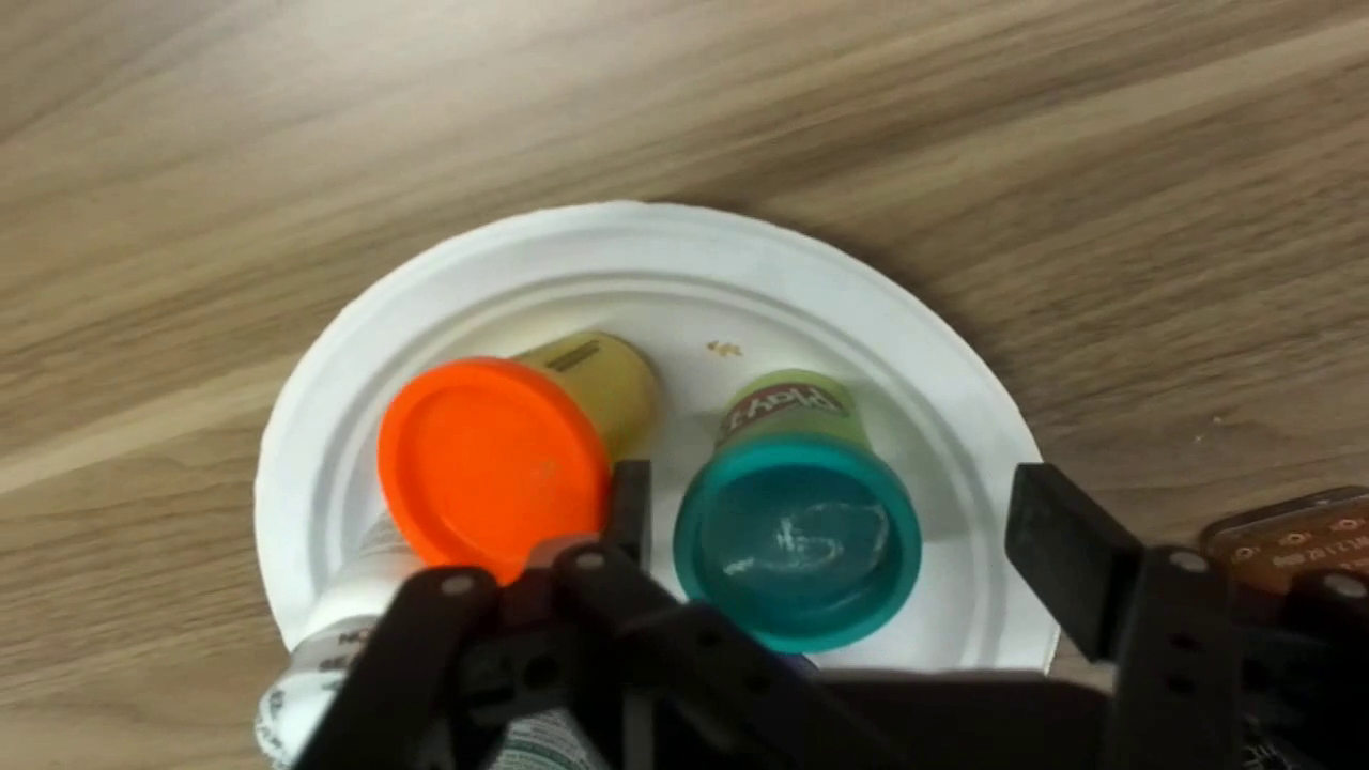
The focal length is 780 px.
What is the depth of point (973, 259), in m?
0.188
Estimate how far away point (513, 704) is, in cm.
11.3
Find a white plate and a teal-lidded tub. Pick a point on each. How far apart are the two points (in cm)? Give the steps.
White plate: at (685, 241), depth ≈ 17.4 cm
Teal-lidded tub: at (797, 545), depth ≈ 16.0 cm
Difference across the image ≈ 6.9 cm
Depth difference = 17.4 − 16.0 = 1.4 cm
Straight-line distance = √(difference across the image² + depth difference²) = √(6.9² + 1.4²) = 7.0 cm
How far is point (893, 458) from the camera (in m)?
0.206
